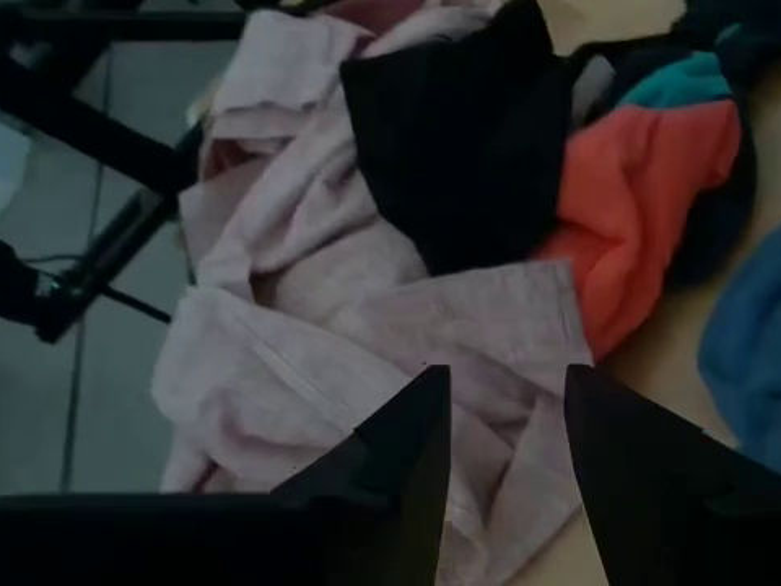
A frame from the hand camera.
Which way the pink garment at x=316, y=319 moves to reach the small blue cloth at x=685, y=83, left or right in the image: right.
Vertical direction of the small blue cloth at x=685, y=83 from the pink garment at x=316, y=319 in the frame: up
